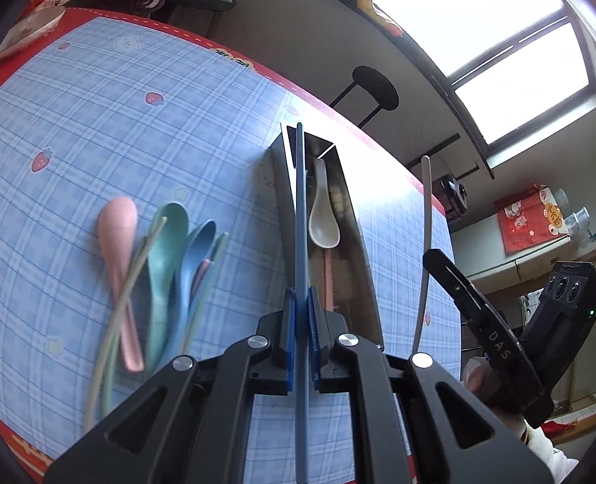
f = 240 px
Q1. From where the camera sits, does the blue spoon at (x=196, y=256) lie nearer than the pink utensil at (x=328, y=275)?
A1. Yes.

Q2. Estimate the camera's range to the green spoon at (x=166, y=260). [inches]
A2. Around 6.8 inches.

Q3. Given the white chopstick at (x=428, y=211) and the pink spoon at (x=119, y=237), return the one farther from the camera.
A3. The white chopstick.

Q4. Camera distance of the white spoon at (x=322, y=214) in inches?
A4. Around 11.5 inches.

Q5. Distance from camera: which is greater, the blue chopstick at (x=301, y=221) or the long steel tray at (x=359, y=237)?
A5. The long steel tray.

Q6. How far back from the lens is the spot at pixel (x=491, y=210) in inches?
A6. Around 59.1 inches.

